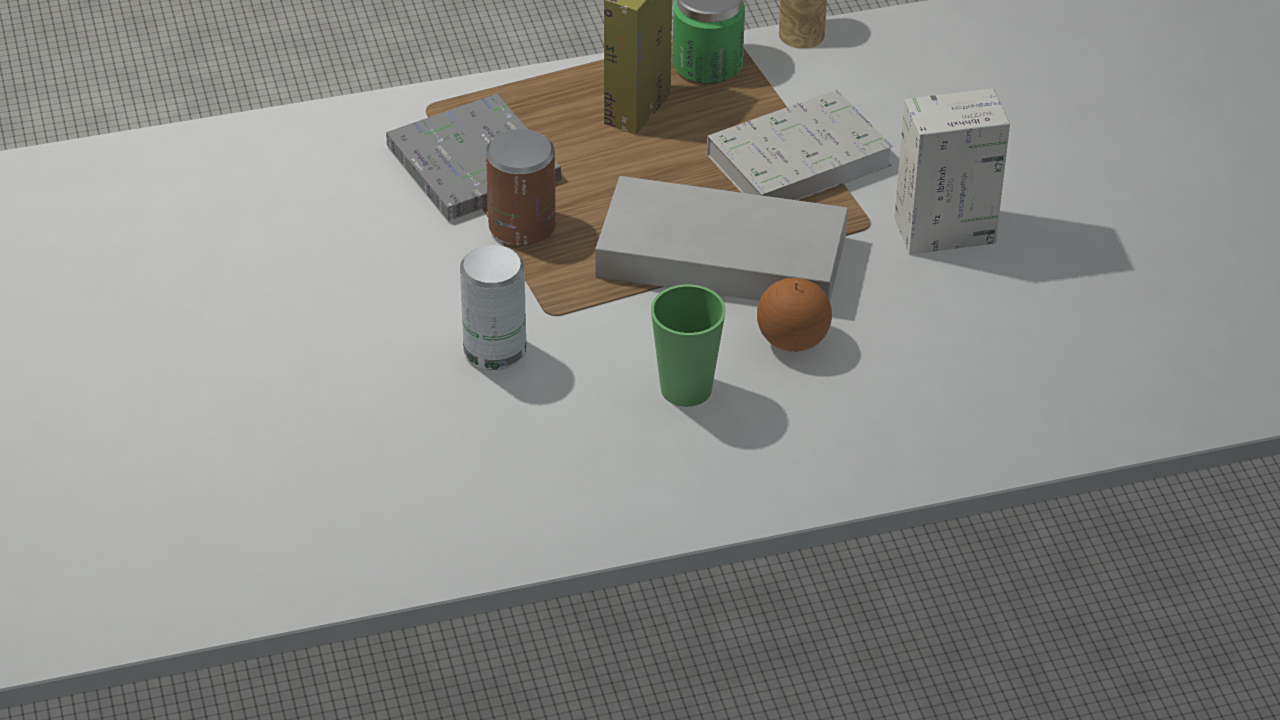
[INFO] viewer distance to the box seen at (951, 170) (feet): 10.4
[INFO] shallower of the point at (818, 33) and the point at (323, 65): point at (818, 33)
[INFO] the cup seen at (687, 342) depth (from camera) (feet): 9.8
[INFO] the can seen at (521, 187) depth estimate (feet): 10.5
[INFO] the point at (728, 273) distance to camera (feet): 10.4
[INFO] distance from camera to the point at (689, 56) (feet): 11.3
